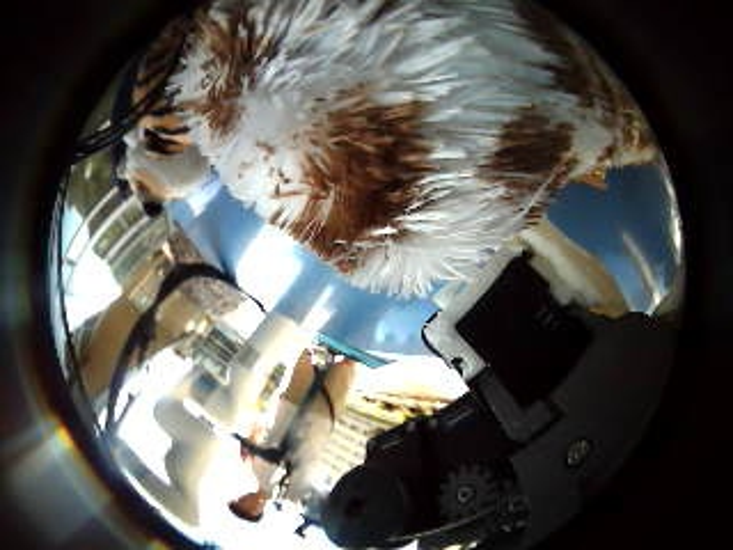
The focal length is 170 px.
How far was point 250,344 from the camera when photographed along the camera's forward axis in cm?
32.1

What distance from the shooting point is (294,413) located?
25.30 inches

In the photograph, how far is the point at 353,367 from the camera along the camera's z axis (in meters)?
1.027

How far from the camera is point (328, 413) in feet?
2.306

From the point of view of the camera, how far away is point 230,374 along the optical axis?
278mm

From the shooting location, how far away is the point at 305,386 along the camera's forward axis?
79.2cm

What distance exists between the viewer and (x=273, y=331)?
356mm

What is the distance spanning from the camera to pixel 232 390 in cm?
25.9

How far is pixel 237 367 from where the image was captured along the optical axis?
0.934 ft
